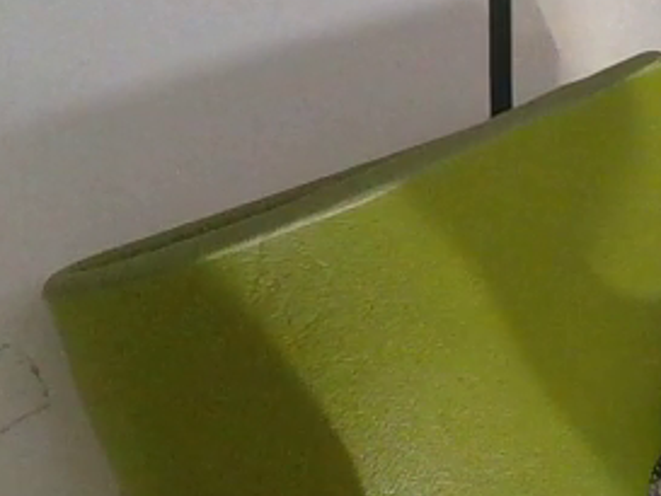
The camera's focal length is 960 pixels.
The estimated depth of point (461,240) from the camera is 9 centimeters.
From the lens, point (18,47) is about 9 centimeters away.
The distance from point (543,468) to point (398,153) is 4 centimeters.
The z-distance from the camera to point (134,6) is 9 centimeters.
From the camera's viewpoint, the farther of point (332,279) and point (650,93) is point (650,93).
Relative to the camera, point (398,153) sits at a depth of 10 centimeters.
